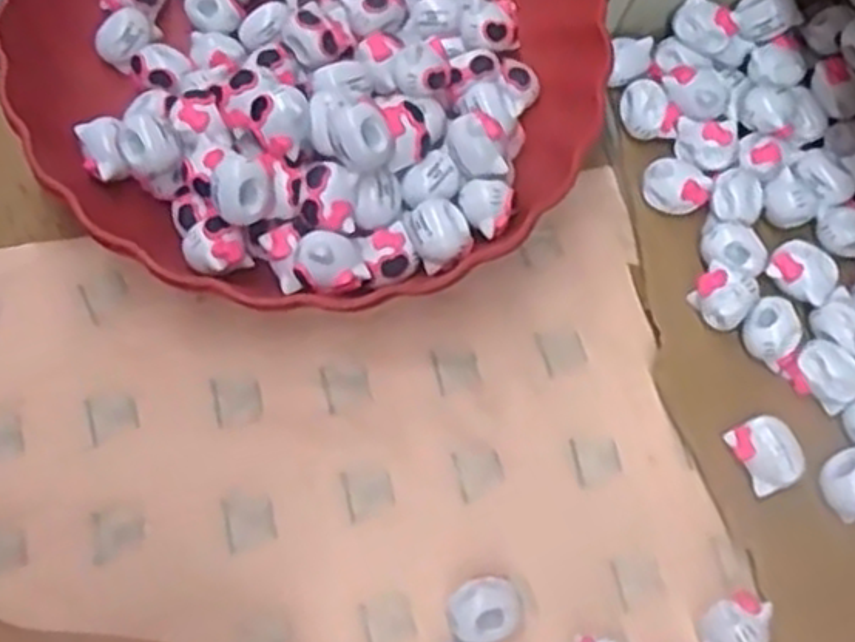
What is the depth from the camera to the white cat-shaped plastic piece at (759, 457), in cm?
37.0
